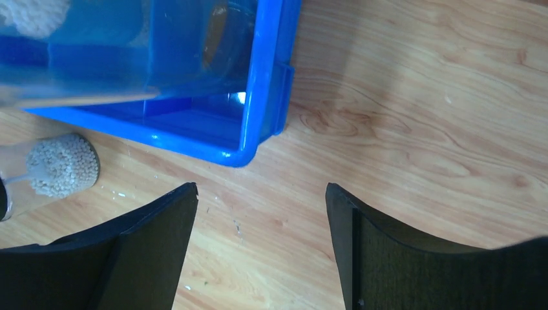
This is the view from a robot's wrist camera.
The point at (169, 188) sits 280 mm from the camera.
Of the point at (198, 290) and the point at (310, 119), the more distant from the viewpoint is the point at (198, 290).
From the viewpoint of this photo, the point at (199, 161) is 262 mm away.
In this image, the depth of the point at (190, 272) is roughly 299 mm.
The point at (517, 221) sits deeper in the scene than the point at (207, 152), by 39 mm.
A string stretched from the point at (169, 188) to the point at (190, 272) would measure 97 mm.
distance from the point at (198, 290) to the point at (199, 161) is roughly 148 mm
